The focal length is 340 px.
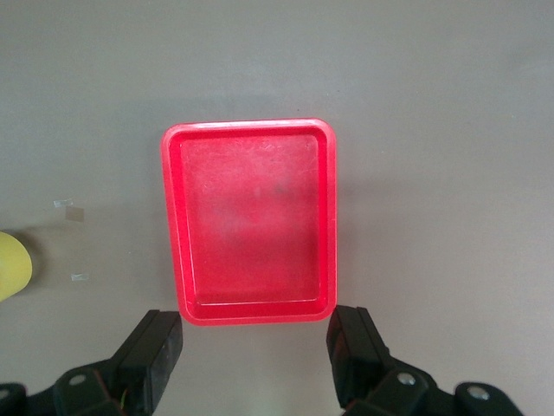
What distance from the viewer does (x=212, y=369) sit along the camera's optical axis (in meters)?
0.618

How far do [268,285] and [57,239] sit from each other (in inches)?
14.38

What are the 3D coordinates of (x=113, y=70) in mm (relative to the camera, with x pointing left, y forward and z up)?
(250, 503, 210)

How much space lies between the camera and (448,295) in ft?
1.937

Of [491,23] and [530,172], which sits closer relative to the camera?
[491,23]

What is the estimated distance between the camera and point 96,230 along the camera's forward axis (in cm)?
55.7

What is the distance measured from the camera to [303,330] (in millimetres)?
602

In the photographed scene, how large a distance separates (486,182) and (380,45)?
28.0cm

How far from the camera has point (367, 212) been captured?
55.6cm

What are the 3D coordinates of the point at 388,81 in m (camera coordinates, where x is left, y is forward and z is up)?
(-0.167, 0.510, 0.196)

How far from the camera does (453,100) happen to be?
0.518m

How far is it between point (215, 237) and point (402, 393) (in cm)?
45.5

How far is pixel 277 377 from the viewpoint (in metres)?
0.623

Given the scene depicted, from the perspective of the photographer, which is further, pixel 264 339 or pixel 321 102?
pixel 264 339

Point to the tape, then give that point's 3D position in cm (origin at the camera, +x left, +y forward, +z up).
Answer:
[12, 264], at (41.0, 51.0, -8.5)

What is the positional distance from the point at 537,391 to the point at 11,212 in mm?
1002

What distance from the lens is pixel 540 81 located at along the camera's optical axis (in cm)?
51.3

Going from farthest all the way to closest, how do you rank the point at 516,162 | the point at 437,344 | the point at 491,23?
the point at 437,344, the point at 516,162, the point at 491,23

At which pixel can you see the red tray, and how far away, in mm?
[177, 225], 533 mm
